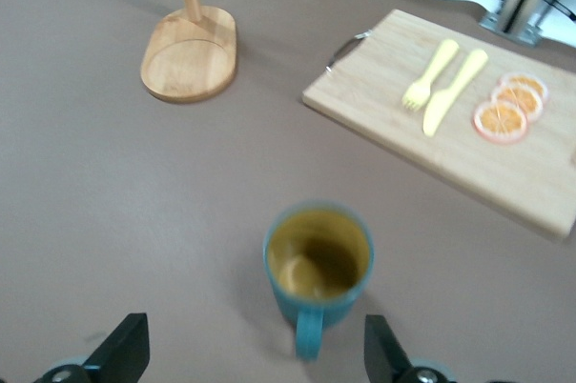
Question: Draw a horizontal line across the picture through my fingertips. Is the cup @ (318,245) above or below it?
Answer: above

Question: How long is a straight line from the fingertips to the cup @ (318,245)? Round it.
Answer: 0.20 m

